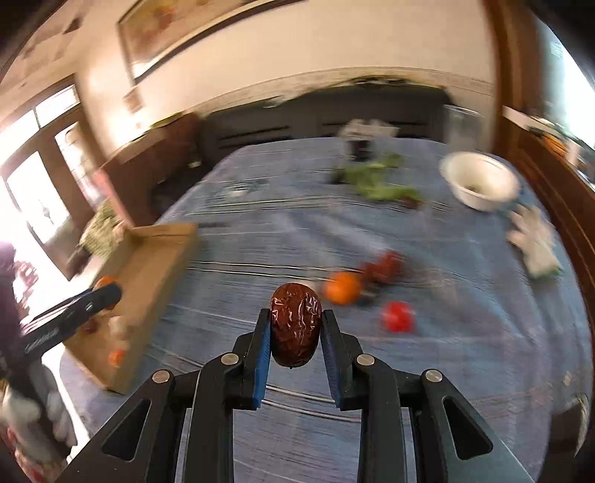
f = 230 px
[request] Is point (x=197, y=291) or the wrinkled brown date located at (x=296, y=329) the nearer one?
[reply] wrinkled brown date located at (x=296, y=329)
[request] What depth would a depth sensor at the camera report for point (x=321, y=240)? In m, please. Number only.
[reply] 0.33
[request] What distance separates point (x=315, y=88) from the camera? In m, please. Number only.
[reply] 1.15
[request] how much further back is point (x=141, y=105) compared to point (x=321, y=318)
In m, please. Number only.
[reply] 1.55
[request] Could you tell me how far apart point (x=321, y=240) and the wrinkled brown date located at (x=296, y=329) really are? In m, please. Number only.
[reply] 0.23
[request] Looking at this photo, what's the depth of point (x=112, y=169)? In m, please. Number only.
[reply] 1.06
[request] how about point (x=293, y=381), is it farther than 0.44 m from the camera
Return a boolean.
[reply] false
